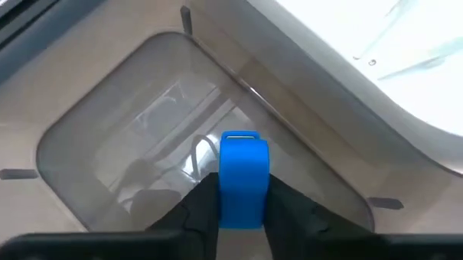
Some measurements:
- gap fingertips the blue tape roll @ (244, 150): 2.0 centimetres.
